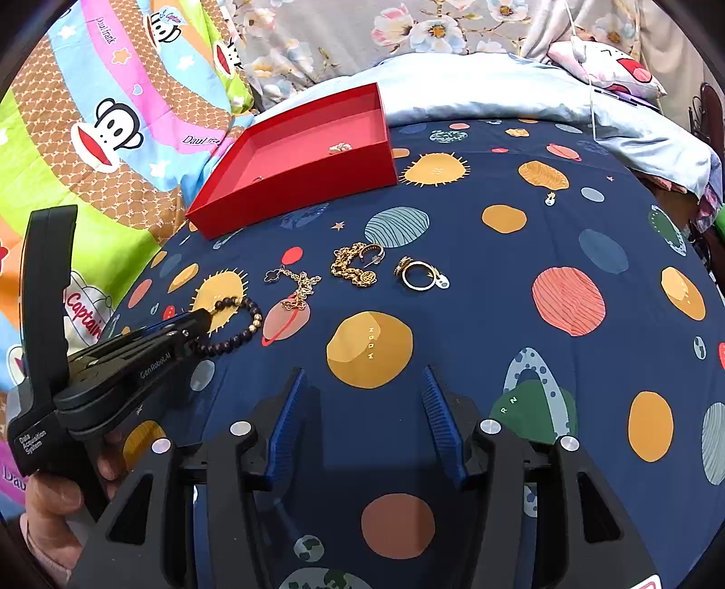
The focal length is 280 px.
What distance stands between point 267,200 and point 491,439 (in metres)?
0.276

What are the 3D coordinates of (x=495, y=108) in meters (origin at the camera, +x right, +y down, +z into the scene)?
(0.203, -0.305, 0.320)

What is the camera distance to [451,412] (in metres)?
0.083

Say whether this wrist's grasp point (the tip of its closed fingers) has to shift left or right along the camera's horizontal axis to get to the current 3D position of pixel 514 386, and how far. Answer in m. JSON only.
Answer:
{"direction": "right", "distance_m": 0.066}

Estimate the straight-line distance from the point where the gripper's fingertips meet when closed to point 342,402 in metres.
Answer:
0.015

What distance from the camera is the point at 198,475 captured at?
6.0 centimetres

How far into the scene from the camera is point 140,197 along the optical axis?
38.4cm

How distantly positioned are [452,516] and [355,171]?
25.9 centimetres

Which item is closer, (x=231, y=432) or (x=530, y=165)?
(x=231, y=432)

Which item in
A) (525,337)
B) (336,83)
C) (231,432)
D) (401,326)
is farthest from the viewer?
(336,83)

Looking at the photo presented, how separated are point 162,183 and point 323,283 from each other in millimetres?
538

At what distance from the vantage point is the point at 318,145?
0.352 metres

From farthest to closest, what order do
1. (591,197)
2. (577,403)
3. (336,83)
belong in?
(336,83) > (591,197) > (577,403)

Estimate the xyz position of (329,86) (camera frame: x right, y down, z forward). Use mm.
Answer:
(-132, -820, 813)

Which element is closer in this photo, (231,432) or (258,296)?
(231,432)

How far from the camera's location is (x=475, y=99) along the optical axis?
0.326 meters

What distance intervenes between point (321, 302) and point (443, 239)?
92 millimetres

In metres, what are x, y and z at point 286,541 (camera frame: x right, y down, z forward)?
(-0.035, 0.106, 0.089)

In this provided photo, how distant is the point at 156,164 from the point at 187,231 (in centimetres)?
29.8

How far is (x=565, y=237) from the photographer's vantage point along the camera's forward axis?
152 millimetres

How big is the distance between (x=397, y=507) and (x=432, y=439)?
0.107ft

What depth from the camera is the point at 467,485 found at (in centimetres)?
6.2

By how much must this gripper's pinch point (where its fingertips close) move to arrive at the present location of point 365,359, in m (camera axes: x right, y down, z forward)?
(-0.001, -0.009, 0.013)

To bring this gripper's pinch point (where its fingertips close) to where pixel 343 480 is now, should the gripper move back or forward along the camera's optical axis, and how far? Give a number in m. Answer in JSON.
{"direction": "back", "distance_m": 0.024}

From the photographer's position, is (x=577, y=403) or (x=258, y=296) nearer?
(x=577, y=403)

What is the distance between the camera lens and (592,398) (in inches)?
3.56

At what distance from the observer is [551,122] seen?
305 millimetres
